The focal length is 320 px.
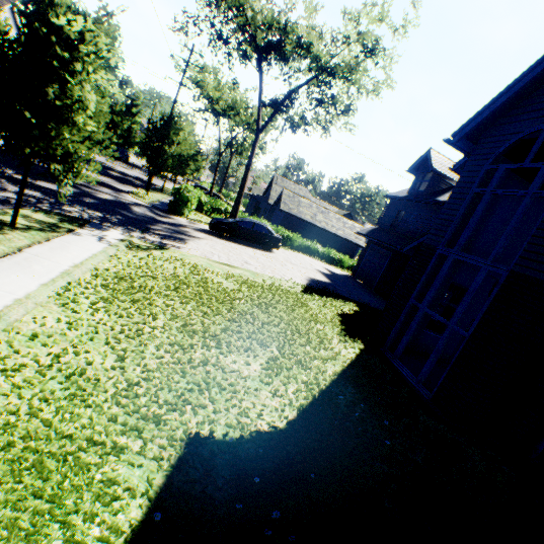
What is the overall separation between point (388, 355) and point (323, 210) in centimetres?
3158

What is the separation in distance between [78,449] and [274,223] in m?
36.8

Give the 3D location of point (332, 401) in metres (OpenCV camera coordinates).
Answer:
(1.27, 2.70, 6.55)

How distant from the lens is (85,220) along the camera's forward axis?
43.3 feet

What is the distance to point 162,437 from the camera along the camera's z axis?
455 cm

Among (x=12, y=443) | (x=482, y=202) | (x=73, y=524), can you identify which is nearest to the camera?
(x=73, y=524)

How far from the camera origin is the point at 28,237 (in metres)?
9.36

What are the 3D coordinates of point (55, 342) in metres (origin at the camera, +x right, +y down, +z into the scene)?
(-3.76, 1.25, 5.75)

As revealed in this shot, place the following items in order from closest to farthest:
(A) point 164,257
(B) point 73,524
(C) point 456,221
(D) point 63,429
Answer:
(B) point 73,524
(D) point 63,429
(C) point 456,221
(A) point 164,257

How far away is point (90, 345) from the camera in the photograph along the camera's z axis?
6069 mm

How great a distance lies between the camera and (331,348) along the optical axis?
9.37m

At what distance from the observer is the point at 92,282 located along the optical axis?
27.7ft

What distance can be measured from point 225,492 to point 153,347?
138 inches

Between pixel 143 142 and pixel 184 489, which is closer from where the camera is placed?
pixel 184 489

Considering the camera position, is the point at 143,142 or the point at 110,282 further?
the point at 143,142

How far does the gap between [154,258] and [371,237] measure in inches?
651

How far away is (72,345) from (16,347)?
2.54ft

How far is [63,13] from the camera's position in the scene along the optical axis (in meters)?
8.36

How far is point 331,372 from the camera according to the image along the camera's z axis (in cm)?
796

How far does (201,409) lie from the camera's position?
537 cm

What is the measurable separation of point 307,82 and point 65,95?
2263cm

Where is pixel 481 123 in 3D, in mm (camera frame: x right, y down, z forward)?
(5854, -4128, 9006)

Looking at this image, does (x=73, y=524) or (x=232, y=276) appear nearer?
(x=73, y=524)
